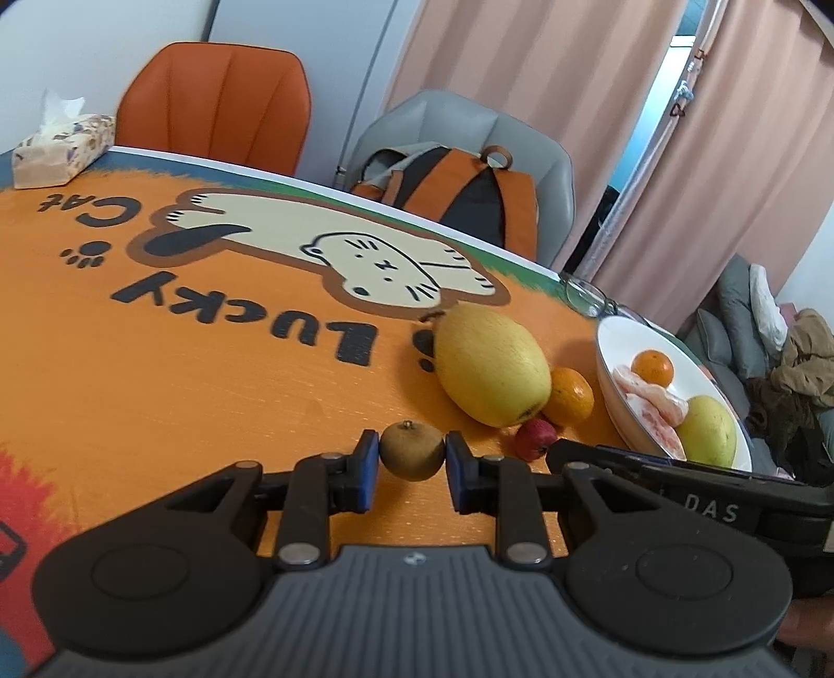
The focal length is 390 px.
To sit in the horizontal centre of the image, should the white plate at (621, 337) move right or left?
Left.
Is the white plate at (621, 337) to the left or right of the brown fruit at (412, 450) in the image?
Right.
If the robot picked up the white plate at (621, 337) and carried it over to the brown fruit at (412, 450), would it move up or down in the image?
Down.
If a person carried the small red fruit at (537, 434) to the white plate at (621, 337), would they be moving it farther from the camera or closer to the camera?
Farther.
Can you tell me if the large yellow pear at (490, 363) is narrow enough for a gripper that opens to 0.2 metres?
Yes.
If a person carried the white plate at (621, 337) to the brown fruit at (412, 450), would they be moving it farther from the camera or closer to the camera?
Closer.
